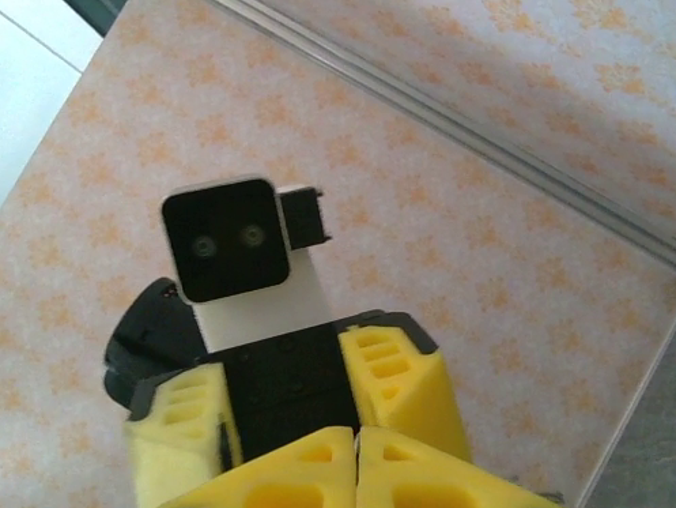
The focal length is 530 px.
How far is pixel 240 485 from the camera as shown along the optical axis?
7.1 centimetres

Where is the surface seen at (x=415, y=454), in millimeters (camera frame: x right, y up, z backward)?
(12, -30, -79)

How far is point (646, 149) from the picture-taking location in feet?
1.90

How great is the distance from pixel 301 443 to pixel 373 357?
0.08m

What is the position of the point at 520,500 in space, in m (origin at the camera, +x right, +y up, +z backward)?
(0.023, -0.031, -0.065)

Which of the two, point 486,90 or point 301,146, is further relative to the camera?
point 301,146

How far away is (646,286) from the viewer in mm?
778

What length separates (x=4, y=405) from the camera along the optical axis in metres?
0.80

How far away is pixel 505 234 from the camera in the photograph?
2.589 feet

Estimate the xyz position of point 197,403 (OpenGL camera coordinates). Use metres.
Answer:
(-0.039, -0.041, -0.148)

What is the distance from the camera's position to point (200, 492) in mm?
69

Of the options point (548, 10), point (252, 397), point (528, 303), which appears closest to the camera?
point (252, 397)

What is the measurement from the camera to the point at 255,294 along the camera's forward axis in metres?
0.20

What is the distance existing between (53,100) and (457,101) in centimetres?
229.4

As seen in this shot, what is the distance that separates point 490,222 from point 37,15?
6.973 ft

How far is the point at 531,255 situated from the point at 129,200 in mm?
609

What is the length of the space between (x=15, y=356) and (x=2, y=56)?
5.771 feet

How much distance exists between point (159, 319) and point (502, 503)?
237mm

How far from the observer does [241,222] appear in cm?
19.3

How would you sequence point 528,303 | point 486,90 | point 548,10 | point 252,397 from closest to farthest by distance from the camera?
1. point 252,397
2. point 548,10
3. point 486,90
4. point 528,303

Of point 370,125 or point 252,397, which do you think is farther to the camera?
point 370,125

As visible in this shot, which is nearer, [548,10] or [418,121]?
[548,10]

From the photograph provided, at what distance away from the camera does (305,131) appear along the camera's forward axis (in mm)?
806
